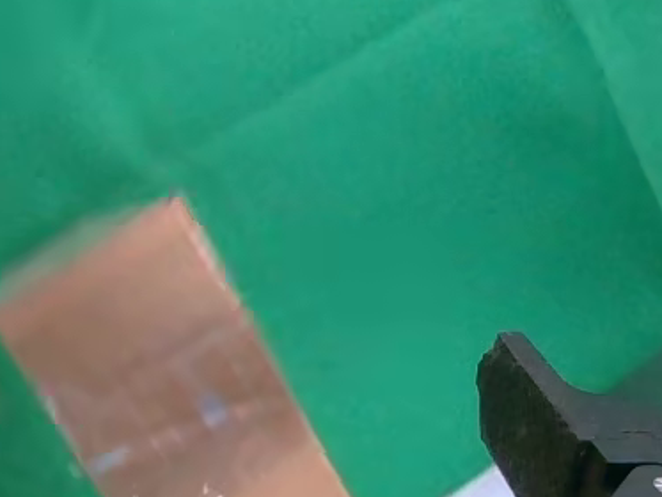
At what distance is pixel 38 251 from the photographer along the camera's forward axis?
373 millimetres

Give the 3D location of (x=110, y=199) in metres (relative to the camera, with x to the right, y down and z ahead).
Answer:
(-0.112, -0.025, 0.385)

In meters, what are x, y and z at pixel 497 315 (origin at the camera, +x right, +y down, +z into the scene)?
(0.096, 0.041, 0.484)

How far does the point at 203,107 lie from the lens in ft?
1.314

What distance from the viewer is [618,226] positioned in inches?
20.12

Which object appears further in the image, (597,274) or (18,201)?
(597,274)

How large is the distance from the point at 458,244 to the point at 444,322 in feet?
0.151

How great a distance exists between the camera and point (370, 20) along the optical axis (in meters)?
0.434

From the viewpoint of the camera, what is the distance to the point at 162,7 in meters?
0.387

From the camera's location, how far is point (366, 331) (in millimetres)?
451

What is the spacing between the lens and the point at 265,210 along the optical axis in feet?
1.377

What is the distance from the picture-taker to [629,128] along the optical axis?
50.6 cm

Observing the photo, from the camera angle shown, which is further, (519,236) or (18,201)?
(519,236)

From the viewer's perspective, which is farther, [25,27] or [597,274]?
[597,274]

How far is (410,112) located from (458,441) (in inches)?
7.76

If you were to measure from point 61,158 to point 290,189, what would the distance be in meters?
0.123

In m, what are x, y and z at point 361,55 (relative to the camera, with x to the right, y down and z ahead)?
(0.013, -0.102, 0.434)

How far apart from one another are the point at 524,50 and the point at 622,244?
0.443 feet

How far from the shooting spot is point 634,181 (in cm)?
51.2

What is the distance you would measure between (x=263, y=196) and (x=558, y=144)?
182mm

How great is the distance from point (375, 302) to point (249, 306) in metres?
0.075
